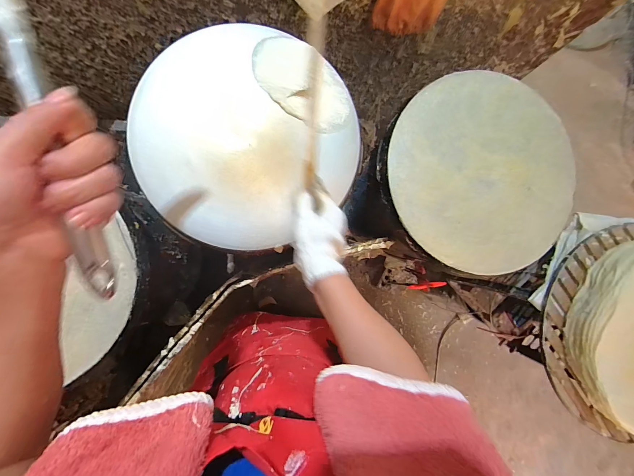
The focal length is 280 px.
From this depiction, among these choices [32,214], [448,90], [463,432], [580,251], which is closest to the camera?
[32,214]

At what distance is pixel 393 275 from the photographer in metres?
1.353

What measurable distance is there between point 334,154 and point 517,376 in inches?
70.98

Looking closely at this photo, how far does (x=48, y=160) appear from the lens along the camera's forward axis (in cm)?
17.3

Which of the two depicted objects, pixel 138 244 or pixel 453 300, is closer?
pixel 138 244

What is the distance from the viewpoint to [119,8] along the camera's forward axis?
0.601 m

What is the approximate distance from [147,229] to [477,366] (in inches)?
65.33

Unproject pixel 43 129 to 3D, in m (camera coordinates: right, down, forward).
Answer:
(-0.166, -0.066, 0.171)

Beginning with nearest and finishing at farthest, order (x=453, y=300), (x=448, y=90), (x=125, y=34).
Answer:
1. (x=448, y=90)
2. (x=125, y=34)
3. (x=453, y=300)

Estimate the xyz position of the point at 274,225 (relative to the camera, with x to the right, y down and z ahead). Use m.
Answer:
(-0.073, -0.021, 0.481)

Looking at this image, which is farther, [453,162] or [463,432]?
[453,162]

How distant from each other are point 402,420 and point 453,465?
0.122 ft

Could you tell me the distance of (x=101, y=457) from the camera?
0.653ft

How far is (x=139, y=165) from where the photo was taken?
46.3 centimetres

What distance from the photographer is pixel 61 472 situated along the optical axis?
0.615ft

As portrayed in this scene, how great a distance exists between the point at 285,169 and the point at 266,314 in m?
0.542

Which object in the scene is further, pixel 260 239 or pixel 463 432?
pixel 260 239

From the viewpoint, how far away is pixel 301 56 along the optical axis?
46.8 cm

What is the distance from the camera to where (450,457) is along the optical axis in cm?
18.5

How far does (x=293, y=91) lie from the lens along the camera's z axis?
0.467 meters

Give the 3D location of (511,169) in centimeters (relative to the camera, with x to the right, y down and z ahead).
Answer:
(37.6, -13.2, 54.3)

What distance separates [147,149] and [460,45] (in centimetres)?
75.9

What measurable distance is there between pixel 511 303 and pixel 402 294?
512 mm
